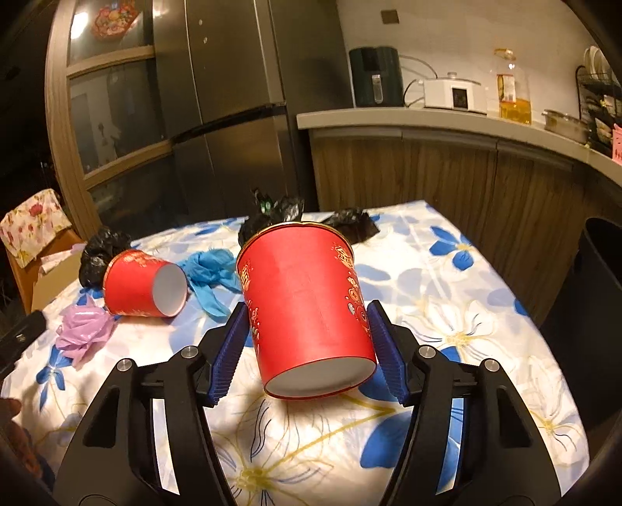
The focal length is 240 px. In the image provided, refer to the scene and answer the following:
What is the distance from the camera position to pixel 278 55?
575 millimetres

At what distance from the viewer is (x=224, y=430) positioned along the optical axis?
0.356 ft

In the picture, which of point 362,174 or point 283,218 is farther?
point 362,174

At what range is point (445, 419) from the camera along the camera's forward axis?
0.042 metres

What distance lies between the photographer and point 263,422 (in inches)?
4.44

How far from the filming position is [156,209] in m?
1.085

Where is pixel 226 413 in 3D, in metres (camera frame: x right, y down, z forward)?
(-0.053, 0.107, 0.119)

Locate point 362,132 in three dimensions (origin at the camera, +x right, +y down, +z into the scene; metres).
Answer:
(0.170, -0.356, 0.659)

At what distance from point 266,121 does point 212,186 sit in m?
0.425

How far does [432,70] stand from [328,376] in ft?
4.189

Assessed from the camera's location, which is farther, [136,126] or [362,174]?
[136,126]

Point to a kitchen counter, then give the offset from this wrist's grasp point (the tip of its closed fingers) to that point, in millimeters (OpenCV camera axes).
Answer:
(428, 117), offset (331, -396, 391)

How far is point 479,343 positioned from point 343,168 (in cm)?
71.0

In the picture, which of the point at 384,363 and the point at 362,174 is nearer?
the point at 384,363

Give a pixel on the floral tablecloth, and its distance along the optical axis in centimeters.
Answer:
(467, 311), 17.2 centimeters

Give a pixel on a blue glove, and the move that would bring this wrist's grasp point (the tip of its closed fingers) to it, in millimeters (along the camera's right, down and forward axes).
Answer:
(210,276), offset (-102, -6, 101)

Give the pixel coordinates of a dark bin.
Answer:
(599, 296)

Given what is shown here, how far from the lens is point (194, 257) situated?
0.228 m

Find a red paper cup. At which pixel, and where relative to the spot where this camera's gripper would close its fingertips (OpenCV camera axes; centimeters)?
(307, 311), offset (-0.1, -0.9, -3.1)

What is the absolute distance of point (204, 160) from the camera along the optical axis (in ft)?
2.921

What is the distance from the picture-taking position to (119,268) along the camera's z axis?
0.186 metres

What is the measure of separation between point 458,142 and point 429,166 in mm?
121
